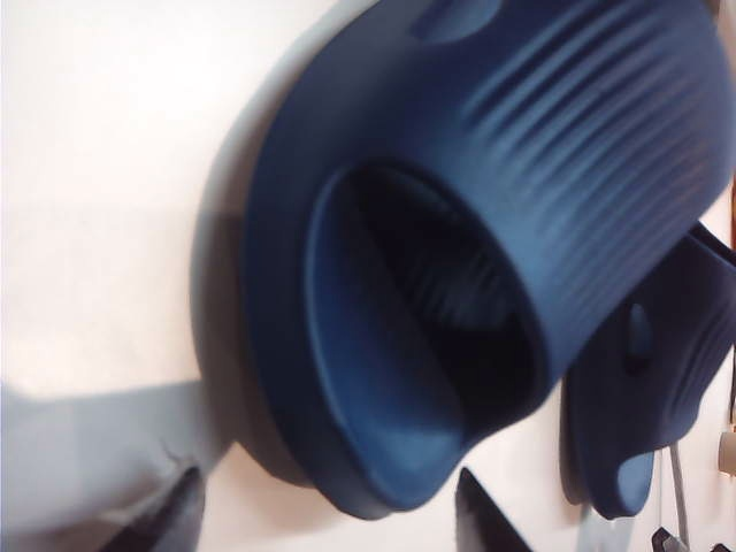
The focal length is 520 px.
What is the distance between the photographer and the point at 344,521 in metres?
0.159

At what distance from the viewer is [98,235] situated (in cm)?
10.3

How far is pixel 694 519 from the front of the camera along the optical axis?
0.559m

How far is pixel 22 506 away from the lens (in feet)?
0.310

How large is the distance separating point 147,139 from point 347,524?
0.402 feet

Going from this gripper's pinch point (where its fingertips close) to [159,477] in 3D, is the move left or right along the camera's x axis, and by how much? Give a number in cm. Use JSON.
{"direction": "left", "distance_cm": 3.8}

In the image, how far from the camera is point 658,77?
0.129 meters

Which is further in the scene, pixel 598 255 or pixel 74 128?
pixel 598 255

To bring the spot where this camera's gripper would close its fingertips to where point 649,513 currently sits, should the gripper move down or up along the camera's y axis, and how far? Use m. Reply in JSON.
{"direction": "down", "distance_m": 0.154}

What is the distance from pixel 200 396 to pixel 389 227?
0.060 metres

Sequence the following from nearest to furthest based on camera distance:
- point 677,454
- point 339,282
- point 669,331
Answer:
1. point 339,282
2. point 669,331
3. point 677,454

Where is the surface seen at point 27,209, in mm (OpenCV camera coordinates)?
(-63, -12, 94)

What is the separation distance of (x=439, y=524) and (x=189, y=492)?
13.7cm

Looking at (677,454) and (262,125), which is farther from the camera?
(677,454)

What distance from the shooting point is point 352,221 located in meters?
0.122

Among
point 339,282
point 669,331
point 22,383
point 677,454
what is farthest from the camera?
point 677,454

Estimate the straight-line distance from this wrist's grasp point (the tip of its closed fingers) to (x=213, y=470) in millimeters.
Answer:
43

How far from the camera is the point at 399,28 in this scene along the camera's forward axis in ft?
0.411

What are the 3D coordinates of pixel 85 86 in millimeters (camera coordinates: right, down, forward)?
(-56, -37, 101)

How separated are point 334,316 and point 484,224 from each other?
38mm

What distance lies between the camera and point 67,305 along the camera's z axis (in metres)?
0.100

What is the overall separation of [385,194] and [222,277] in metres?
0.044

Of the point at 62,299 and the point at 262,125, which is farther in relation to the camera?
the point at 262,125

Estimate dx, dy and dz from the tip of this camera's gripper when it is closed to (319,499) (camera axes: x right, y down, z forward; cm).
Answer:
(-0.8, 2.6, 5.6)

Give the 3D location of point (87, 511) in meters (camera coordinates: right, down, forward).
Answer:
(-0.057, 0.046, 0.103)

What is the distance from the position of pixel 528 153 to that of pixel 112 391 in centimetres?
10.1

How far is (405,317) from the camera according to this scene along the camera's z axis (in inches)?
5.53
